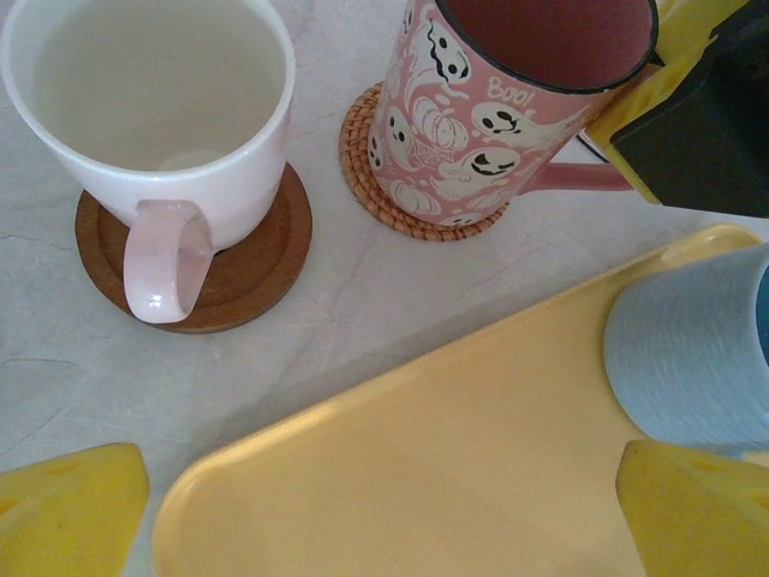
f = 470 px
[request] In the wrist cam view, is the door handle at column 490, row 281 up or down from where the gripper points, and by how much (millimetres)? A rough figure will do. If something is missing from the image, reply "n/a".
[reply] n/a
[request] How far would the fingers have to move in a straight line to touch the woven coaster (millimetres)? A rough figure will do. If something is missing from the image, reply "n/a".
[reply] Approximately 195 mm.
